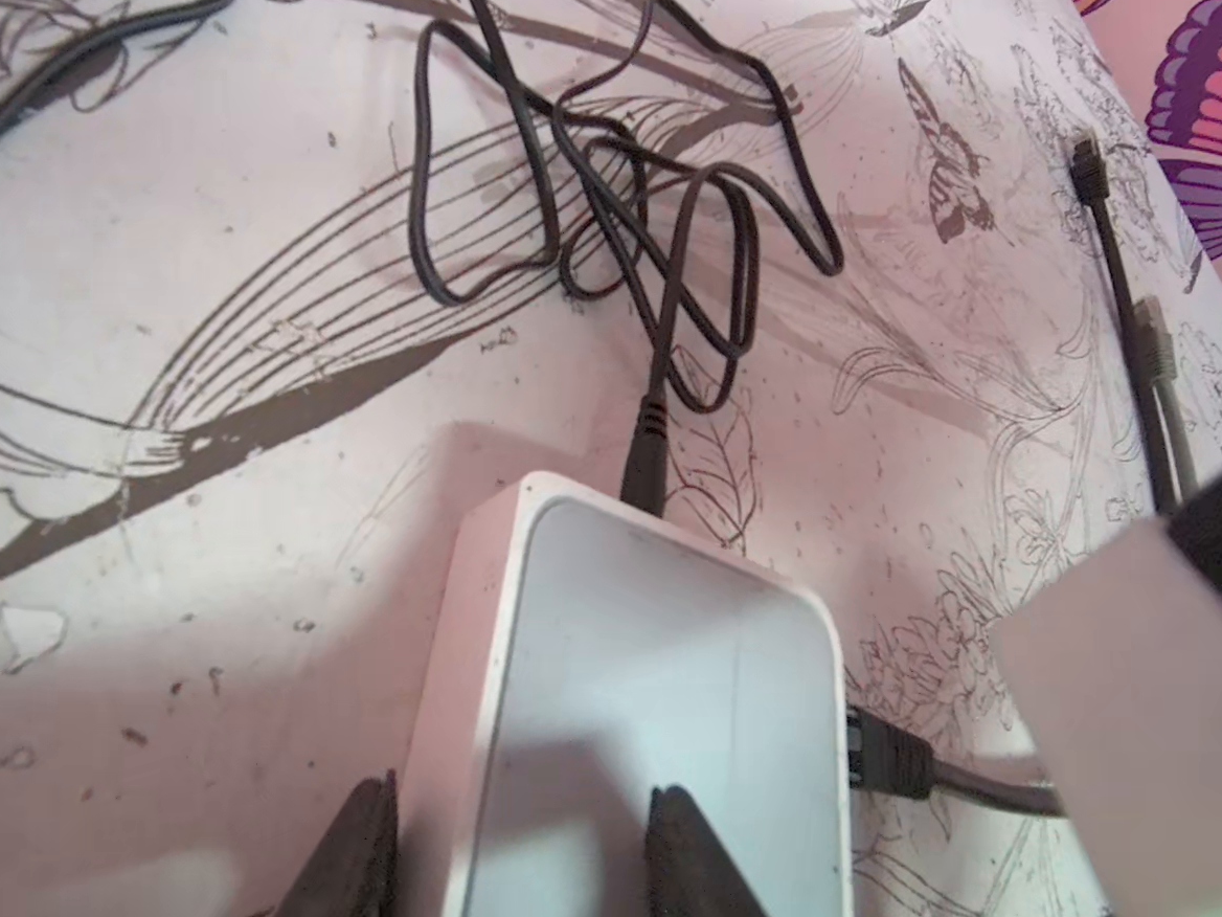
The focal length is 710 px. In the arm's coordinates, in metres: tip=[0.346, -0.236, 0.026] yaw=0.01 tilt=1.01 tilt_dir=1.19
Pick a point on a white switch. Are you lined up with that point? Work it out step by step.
White switch: pixel (655, 638)
Spot straight below the gripper: (515, 834)
Error right in the picture ≈ 0.017 m
Error up in the picture ≈ 0.023 m
Picture right, in the arm's axes = (cos(yaw), sin(yaw)) = (cos(0.01), sin(0.01)) = (1.000, 0.010)
Picture up, in the arm's axes = (-sin(yaw), cos(yaw)) = (-0.010, 1.000)
Move = error right × picture right + error up × picture up = 0.017 × (1.000, 0.010) + 0.023 × (-0.010, 1.000) = (0.017, 0.023) m
Goal = tip + move = (0.346, -0.236) + (0.017, 0.023) = (0.363, -0.213) m
Length of the move = √(0.017² + 0.023²) = 0.029 m
Lined up (within 0.02 m)? 0.029 ≥ 0.02, so no
